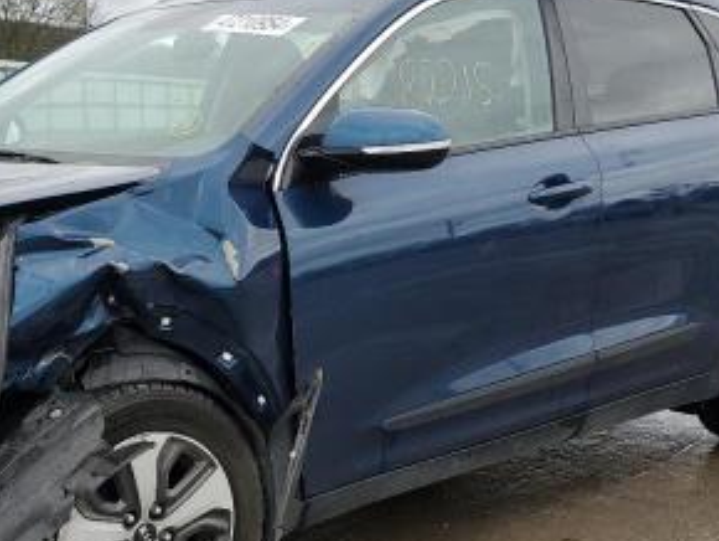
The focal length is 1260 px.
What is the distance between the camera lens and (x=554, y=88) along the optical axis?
4.14 metres

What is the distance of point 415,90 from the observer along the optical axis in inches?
147

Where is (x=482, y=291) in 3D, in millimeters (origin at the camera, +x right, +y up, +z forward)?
(347, -64, 3717)

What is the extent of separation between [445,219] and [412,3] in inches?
25.3

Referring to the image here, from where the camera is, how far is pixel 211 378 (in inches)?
120

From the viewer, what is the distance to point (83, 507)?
111 inches

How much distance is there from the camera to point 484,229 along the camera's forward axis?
146 inches

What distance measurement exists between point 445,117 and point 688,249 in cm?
119

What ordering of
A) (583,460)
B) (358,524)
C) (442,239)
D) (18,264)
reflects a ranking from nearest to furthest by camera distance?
(18,264) → (442,239) → (358,524) → (583,460)

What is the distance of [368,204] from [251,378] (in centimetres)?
59

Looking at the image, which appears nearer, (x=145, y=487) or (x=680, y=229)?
(x=145, y=487)

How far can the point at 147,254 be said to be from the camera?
2933 millimetres

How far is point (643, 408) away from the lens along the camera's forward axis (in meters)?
4.51

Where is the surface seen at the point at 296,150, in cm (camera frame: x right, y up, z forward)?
(-16, 31, 329)

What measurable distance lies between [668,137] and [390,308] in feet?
4.88

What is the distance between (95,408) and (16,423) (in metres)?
0.18

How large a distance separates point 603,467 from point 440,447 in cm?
146

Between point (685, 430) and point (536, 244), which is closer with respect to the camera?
point (536, 244)

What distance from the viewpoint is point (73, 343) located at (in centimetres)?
279

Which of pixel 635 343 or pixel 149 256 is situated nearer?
pixel 149 256

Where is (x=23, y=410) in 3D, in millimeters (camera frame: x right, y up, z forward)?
(-751, -311, 2760)

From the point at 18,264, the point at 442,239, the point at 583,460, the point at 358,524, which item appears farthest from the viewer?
the point at 583,460

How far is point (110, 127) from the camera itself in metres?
3.61
